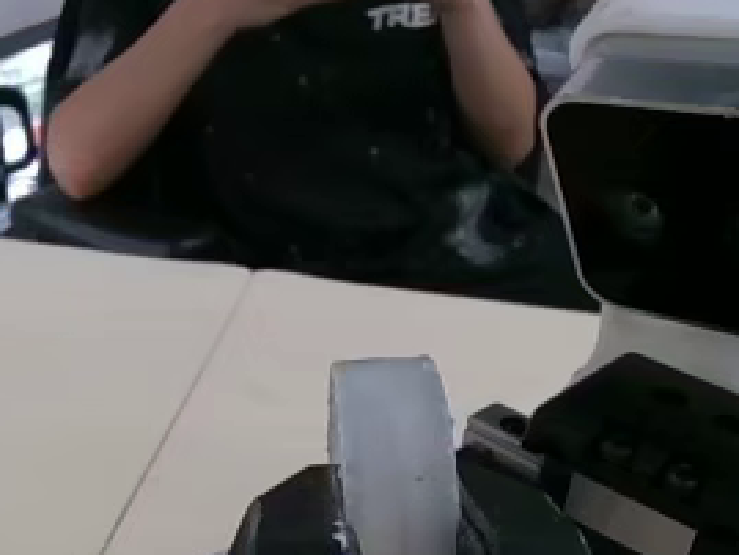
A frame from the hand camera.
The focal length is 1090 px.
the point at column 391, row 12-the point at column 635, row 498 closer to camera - The point at column 635, row 498
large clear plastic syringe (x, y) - Not in the image
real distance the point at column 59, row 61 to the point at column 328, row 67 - 0.268 m
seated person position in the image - column 309, row 61
